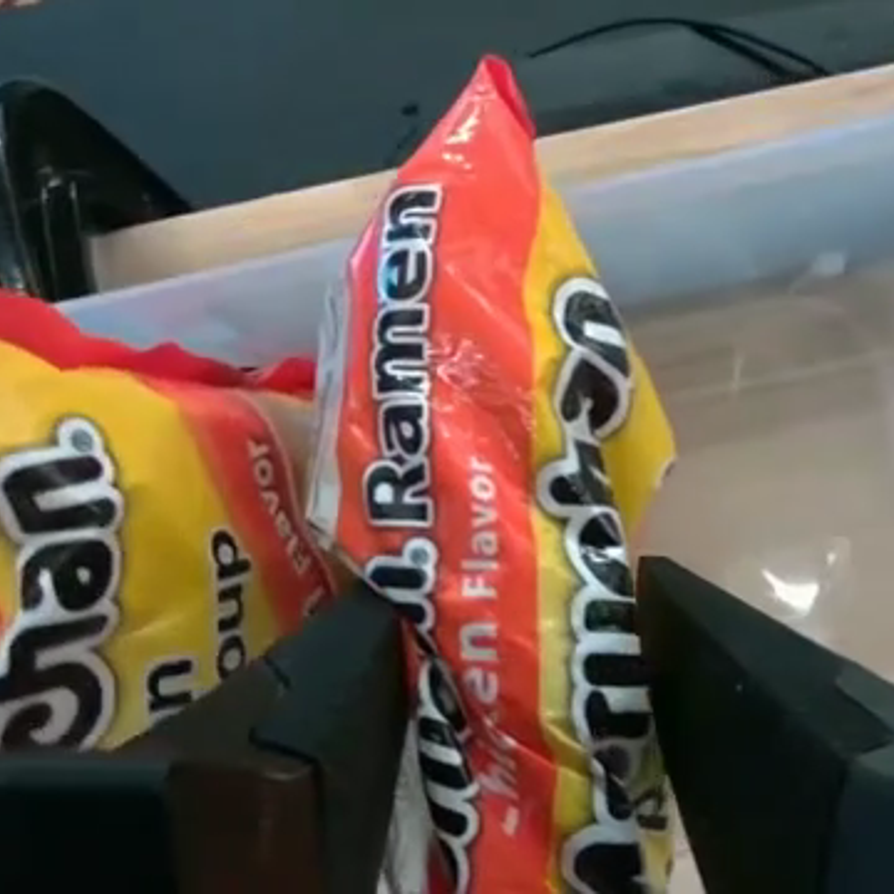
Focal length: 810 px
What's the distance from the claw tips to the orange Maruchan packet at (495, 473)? I estimate 0.027 meters.
